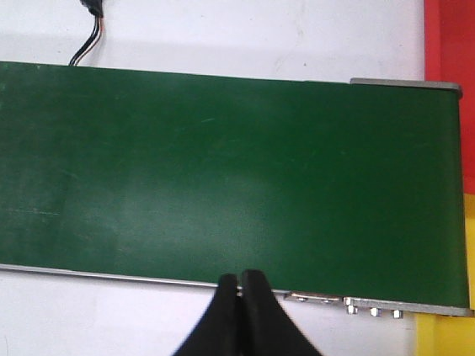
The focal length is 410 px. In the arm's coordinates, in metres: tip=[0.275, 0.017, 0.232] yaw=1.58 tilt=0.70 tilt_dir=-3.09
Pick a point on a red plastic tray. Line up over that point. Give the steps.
Red plastic tray: pixel (466, 31)
Going straight down, the gripper lands at: (258, 323)
Offset right in the image ≈ 0.199 m
Offset up in the image ≈ 0.254 m
Image right, in the arm's axes = (cos(yaw), sin(yaw)) = (cos(1.58), sin(1.58)) = (-0.009, 1.000)
Image up, in the arm's axes = (-sin(yaw), cos(yaw)) = (-1.000, -0.009)
Move = offset right × image right + offset up × image up = 0.199 × (-0.009, 1.000) + 0.254 × (-1.000, -0.009) = (-0.256, 0.197) m
New position = tip + move = (0.275, 0.017) + (-0.256, 0.197) = (0.019, 0.214) m
Length of the move = √((-0.256)² + 0.197²) = 0.323 m
Lined up to begin with (within 0.02 m)? 0.323 ≥ 0.02, so no
